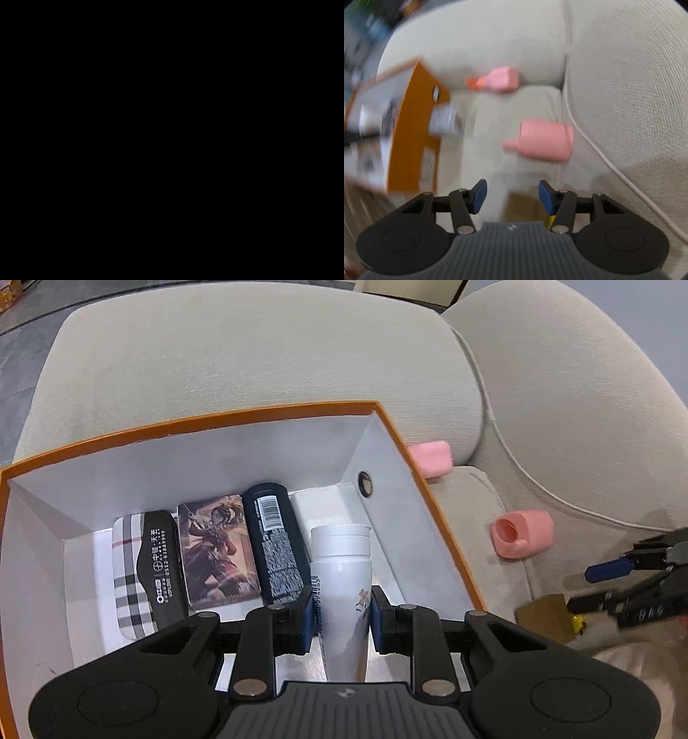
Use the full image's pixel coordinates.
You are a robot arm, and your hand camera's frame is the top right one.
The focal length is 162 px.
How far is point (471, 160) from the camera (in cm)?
26.7
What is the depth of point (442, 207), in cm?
7.7
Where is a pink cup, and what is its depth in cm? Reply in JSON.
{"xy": [543, 141], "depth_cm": 21.2}
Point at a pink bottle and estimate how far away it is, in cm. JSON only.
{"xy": [502, 80], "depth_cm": 27.9}
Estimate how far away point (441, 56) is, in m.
0.31
